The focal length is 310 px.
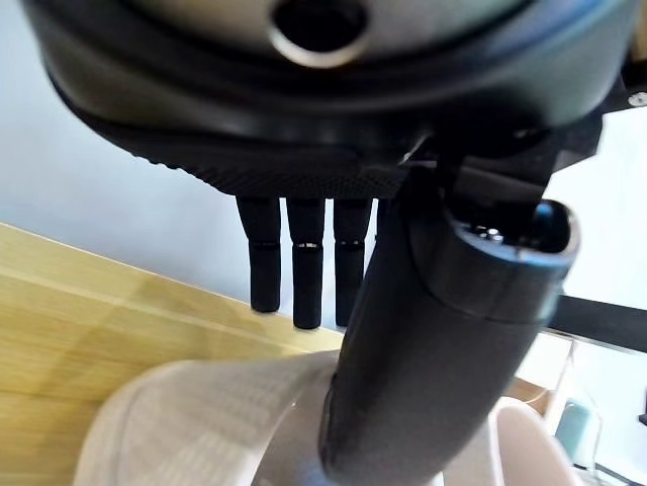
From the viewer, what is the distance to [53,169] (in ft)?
0.384

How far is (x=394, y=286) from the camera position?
2.39 inches

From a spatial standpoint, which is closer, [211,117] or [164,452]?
[211,117]

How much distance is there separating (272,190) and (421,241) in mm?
62

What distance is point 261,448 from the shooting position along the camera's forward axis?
3.74 inches

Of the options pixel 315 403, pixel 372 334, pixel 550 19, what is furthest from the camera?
pixel 315 403

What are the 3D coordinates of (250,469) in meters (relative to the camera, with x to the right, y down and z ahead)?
(-0.026, 0.063, 0.090)

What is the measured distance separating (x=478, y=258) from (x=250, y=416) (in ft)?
0.300

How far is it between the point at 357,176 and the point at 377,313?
0.035 m

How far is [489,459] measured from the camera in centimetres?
11.9

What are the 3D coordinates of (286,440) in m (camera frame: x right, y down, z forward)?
(-0.019, 0.070, 0.116)

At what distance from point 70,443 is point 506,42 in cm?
16.9

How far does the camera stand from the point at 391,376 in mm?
67

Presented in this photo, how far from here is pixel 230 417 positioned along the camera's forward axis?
0.110 m

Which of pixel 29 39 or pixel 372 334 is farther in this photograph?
pixel 29 39

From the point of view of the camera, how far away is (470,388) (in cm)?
6.5

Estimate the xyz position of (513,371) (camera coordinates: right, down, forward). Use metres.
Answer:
(0.036, 0.024, 0.064)

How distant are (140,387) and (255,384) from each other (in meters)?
0.054

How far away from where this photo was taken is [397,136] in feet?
0.172

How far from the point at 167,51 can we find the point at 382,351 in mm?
63

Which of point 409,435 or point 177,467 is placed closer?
point 409,435

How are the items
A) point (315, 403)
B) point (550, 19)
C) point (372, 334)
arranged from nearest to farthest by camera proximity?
point (550, 19) → point (372, 334) → point (315, 403)

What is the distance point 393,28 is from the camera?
0.130ft
